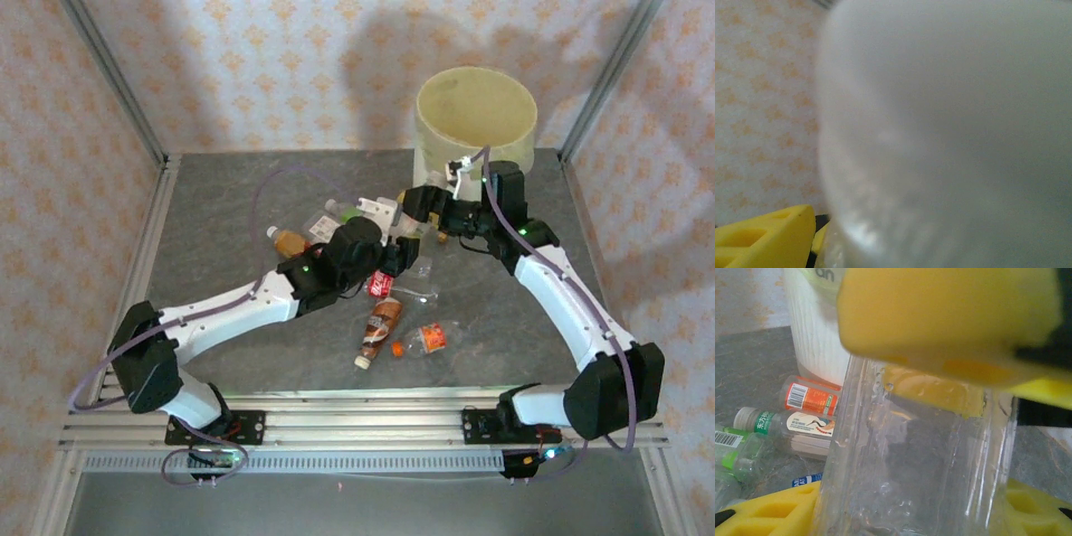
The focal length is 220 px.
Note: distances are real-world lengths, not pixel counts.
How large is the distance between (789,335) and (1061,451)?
683mm

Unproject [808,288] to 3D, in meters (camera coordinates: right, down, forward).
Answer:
(-0.101, -0.139, 0.266)

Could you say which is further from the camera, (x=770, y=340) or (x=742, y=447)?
(x=770, y=340)

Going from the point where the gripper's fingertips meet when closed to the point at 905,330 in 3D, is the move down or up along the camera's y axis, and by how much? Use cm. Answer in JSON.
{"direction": "up", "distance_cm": 4.7}

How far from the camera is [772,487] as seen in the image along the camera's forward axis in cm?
30.2

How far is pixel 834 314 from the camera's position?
0.273m

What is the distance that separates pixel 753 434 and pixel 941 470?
0.294m

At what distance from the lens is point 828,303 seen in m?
0.263

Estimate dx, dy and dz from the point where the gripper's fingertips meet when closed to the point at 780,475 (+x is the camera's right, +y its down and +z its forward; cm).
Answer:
(-16.0, 7.0, 22.1)

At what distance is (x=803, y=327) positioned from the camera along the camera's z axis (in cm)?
32.5

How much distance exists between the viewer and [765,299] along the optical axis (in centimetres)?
45.7

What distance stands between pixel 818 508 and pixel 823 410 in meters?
0.295

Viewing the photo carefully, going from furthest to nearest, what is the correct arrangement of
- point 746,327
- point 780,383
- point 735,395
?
1. point 746,327
2. point 780,383
3. point 735,395

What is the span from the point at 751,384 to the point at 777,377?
45 millimetres

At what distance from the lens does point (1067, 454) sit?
1.646 ft

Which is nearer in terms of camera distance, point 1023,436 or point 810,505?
point 810,505

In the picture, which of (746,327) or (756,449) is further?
(746,327)

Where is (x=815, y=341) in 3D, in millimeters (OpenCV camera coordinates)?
(-112, -91, 325)

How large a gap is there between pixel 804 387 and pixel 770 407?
0.084 metres

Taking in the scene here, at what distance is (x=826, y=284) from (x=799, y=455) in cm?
24.4

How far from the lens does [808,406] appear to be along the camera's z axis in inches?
13.48

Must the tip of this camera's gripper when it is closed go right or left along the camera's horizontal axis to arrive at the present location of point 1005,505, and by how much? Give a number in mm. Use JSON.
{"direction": "right", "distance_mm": 31}

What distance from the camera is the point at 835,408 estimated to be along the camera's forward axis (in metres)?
0.352

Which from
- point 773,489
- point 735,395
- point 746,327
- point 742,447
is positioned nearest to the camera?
point 742,447

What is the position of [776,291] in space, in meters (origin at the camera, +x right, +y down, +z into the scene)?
(-0.241, -0.234, 0.459)

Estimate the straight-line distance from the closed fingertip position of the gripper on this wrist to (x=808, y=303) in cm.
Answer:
27.5

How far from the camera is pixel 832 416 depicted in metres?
0.345
